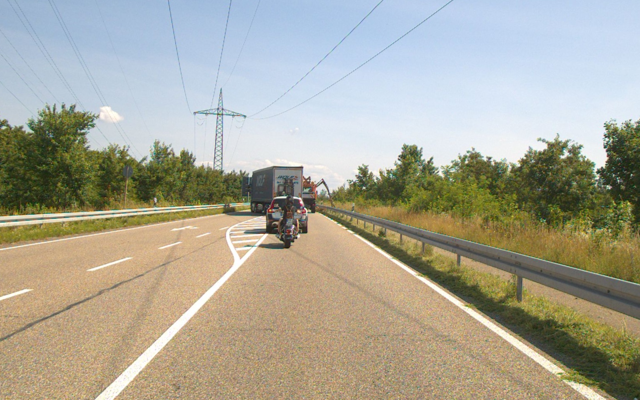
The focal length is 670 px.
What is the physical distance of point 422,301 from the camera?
33.0 feet

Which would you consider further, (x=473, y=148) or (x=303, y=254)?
(x=473, y=148)

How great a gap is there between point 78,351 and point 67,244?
1470 centimetres

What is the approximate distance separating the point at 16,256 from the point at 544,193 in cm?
3240

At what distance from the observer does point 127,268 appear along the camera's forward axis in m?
14.1

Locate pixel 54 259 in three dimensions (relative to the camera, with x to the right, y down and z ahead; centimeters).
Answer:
(-618, 131, 1581)

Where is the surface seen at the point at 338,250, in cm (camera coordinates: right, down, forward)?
(53, 142, 1980)

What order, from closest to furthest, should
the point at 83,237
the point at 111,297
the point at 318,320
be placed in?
the point at 318,320 → the point at 111,297 → the point at 83,237

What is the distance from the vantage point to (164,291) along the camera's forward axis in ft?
35.3

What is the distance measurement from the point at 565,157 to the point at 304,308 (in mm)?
37529

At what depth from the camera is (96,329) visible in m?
7.71

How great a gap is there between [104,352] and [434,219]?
26.5m

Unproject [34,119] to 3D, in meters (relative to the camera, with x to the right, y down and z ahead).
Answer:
(-16.01, -4.30, 38.08)

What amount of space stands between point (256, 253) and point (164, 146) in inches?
1788

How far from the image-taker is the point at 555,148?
142 ft

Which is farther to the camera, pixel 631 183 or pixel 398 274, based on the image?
pixel 631 183

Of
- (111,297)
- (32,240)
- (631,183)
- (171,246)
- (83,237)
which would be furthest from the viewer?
(631,183)

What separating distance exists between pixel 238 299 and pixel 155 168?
5218 centimetres

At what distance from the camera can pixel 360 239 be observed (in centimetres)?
2511

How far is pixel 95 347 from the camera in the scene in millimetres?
6811

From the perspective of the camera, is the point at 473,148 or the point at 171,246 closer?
the point at 171,246

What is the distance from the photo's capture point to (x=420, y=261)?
52.0ft

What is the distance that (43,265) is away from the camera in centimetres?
1447
